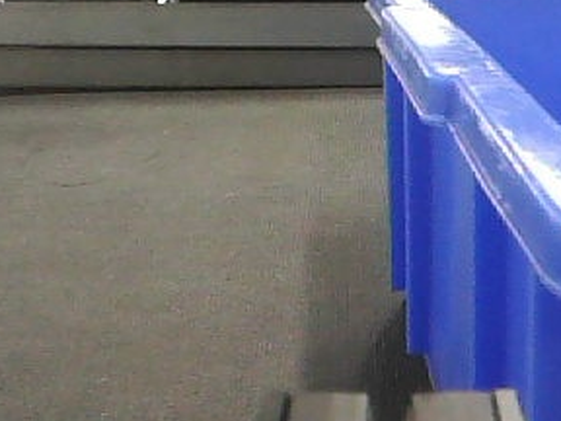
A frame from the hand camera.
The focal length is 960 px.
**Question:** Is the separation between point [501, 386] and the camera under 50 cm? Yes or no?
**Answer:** yes

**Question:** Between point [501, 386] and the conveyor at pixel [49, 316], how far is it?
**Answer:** 32.7 cm

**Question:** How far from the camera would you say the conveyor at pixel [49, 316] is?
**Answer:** 53.3 cm

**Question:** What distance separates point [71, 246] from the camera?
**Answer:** 62.2 cm

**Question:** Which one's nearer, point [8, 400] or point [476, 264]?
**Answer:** point [476, 264]

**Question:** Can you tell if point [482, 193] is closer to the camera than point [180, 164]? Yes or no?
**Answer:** yes

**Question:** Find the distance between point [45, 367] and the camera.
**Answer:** 48.4 cm

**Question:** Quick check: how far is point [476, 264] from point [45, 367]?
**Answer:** 27.9 cm

